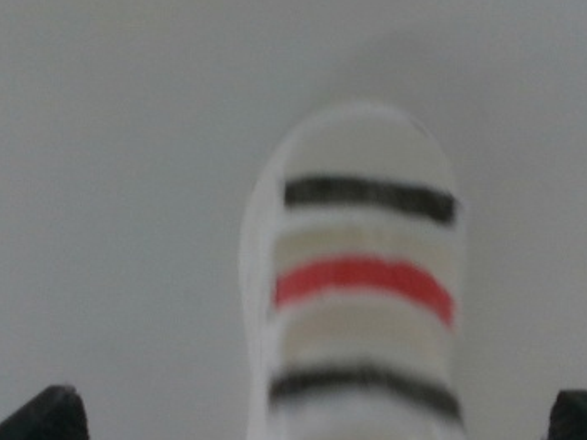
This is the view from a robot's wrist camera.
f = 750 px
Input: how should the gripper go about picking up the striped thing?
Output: bring the open fingers down on either side of it and close them gently so it doesn't get squashed.
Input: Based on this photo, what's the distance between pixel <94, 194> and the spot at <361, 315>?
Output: I get 85 millimetres.
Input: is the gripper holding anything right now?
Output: no, the gripper's fingers are open and not touching anything.
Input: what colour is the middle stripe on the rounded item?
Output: the middle stripe is red.
